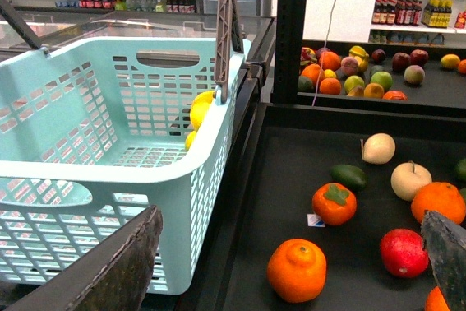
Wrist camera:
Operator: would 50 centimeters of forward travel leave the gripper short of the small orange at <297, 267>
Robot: No.
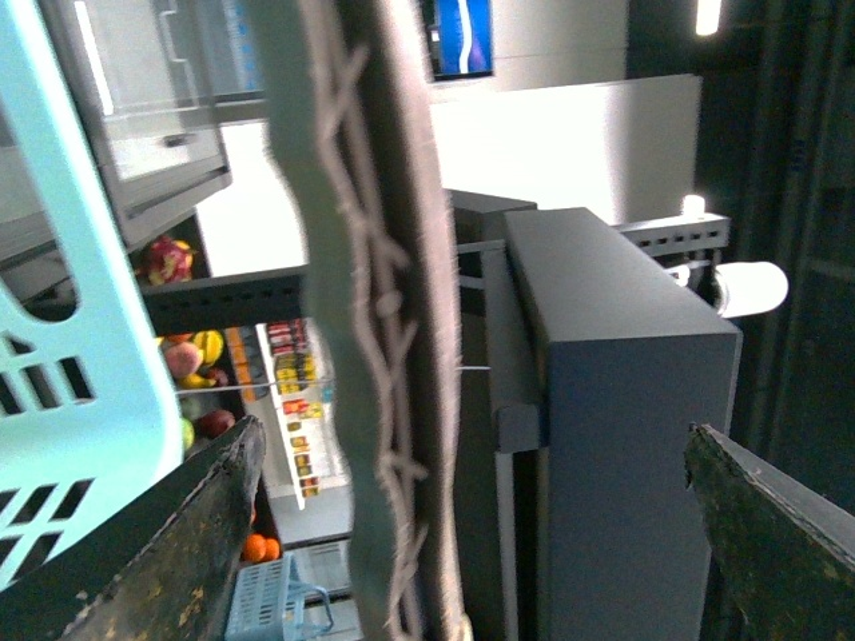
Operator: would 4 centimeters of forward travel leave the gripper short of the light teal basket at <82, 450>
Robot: Yes.
